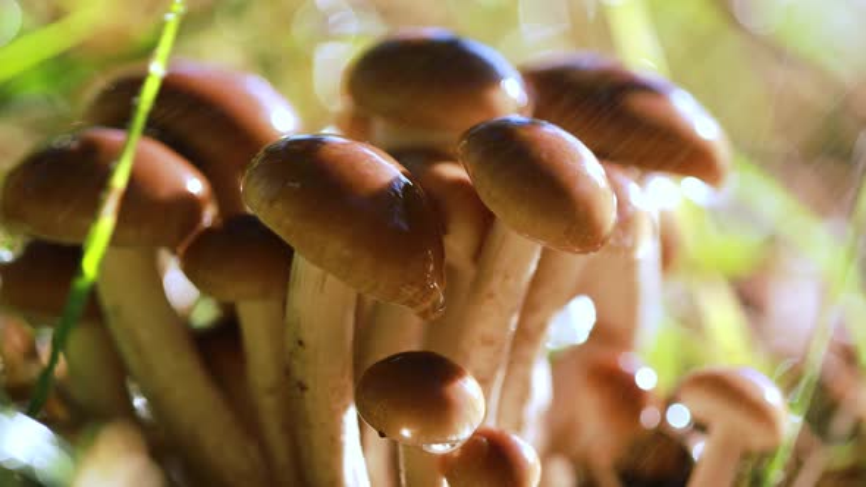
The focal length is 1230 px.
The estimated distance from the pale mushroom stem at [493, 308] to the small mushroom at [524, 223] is 40 mm.
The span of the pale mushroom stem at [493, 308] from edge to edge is 11 mm.
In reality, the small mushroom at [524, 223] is 28 mm wide.
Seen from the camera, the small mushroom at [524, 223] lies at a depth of 209 mm.
